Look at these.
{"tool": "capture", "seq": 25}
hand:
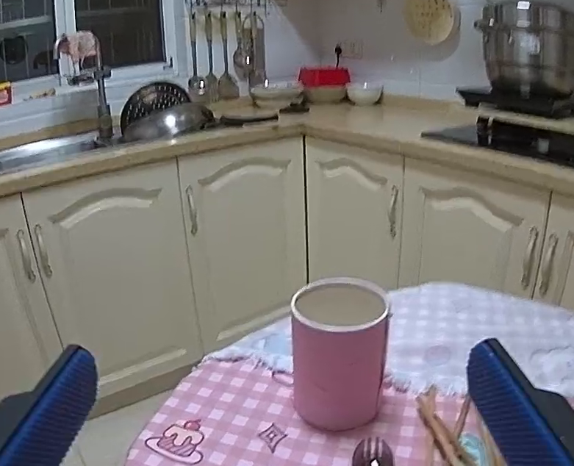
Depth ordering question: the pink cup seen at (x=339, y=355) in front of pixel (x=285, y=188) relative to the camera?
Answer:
yes
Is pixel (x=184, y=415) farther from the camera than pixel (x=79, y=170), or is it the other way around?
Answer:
pixel (x=79, y=170)
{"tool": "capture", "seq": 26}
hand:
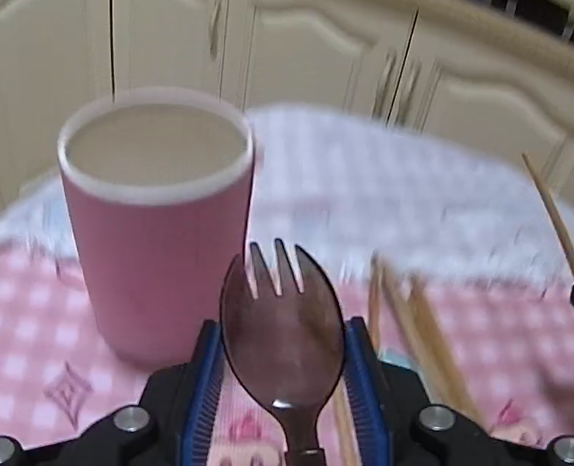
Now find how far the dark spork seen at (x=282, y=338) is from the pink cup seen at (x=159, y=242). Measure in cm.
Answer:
6.6 cm
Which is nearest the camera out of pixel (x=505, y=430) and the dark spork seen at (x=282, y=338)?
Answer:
the dark spork seen at (x=282, y=338)
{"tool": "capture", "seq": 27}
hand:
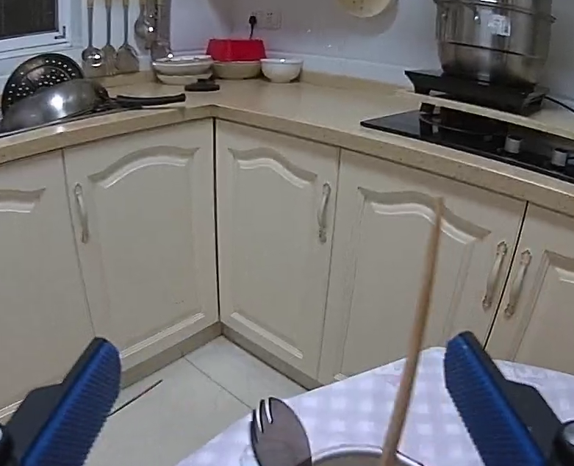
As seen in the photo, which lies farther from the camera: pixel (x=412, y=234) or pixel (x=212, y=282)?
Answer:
pixel (x=212, y=282)
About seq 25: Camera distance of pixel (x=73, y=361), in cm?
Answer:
10.2 cm
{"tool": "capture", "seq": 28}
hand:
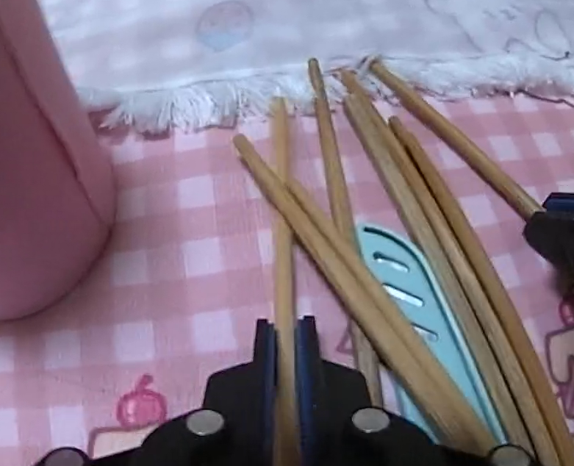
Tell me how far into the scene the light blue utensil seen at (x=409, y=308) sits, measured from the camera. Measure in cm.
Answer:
13.0 cm
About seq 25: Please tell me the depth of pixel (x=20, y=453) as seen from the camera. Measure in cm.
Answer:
7.0 cm
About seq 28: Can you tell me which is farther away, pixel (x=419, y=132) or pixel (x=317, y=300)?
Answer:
pixel (x=419, y=132)
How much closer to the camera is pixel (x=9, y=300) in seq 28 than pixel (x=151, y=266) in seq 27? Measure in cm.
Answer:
105.0 cm
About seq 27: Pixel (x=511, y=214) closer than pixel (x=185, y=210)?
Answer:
yes
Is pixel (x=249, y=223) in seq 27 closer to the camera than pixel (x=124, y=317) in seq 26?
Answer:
no
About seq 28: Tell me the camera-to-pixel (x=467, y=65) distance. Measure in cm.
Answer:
17.9 cm
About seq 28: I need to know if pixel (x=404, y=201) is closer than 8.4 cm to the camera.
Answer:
no
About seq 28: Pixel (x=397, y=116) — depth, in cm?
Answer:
16.7 cm
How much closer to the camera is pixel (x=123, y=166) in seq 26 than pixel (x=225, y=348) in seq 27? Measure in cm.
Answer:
124.5 cm
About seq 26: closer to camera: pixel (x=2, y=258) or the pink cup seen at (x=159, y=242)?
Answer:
the pink cup seen at (x=159, y=242)
